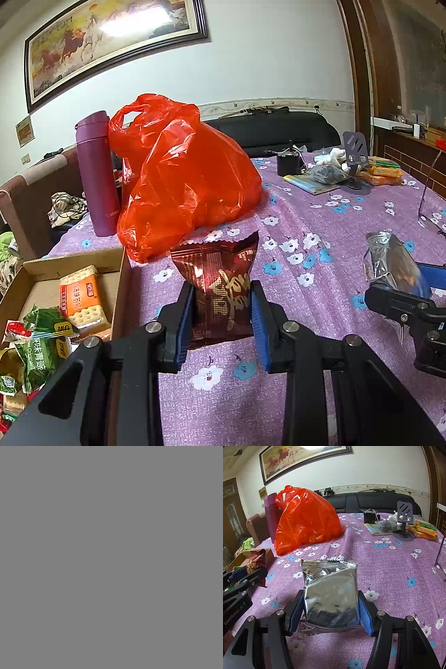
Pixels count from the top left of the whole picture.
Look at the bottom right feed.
If you measured from the camera, how much farther would the point at column 252, row 515 be than the silver foil packet at column 331, row 595? About 214.3 cm
If you measured from the camera, how much farther would the point at column 353, row 511 be than the point at column 322, row 592? About 118.6 cm
If you measured from the camera, how much farther would the point at column 272, row 593 be than the point at column 309, row 641? About 8.5 cm
If you measured from the camera, how much farther would the point at column 296, row 518 be than the point at column 361, row 650? About 19.8 cm
Give me the direct distance from the point at column 322, row 592 to the silver foil packet at column 331, row 595. About 1.0 cm
